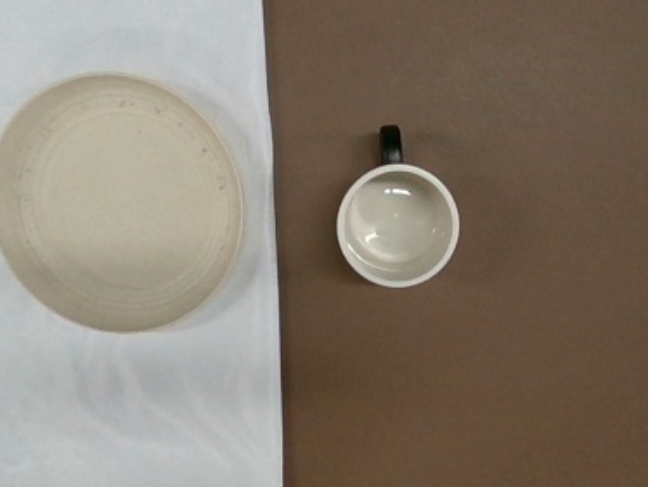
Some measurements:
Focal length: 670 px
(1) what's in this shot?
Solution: A top-down view of an empty beige plate on a white cloth at left and an empty white mug with a black handle on a brown surface.
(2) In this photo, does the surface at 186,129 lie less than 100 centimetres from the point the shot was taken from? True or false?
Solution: true
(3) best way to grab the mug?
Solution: By its handle or rim
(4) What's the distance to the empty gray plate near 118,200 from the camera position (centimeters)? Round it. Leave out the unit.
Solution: 61
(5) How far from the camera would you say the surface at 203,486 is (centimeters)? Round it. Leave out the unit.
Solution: 64
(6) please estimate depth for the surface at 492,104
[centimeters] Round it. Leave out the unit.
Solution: 59
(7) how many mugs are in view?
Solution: One
